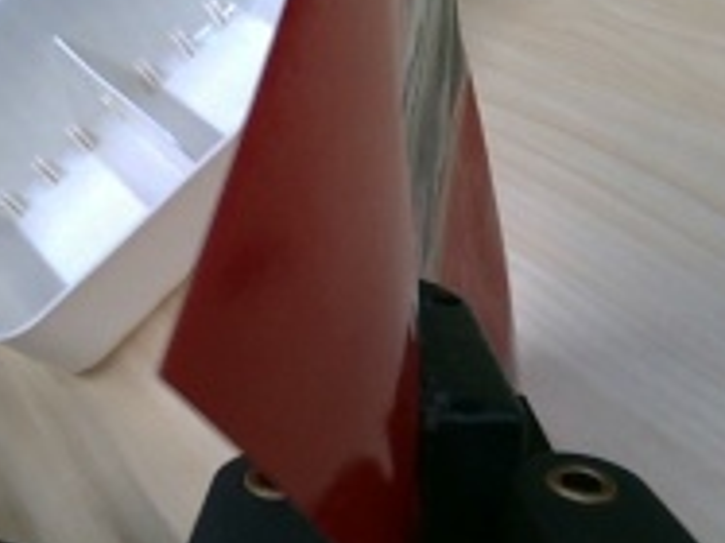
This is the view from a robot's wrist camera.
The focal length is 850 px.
Report the depth value at pixel (692, 141).
(a) 322 millimeters
(b) 536 millimeters

a

Would pixel (164, 428) be more than 200 millimeters from the camera in this shot?
(a) Yes
(b) No

a

What's the distance from my viewpoint to pixel (657, 397)?
(a) 392 millimeters
(b) 275 millimeters

b

What distance separates pixel (637, 339) from the camera?
(a) 658 millimeters
(b) 435 millimeters
(c) 288 millimeters
(d) 995 millimeters

c

How far is pixel (680, 106) from me, looking through this camera?
(a) 100 millimeters
(b) 332 millimeters
(c) 182 millimeters

b

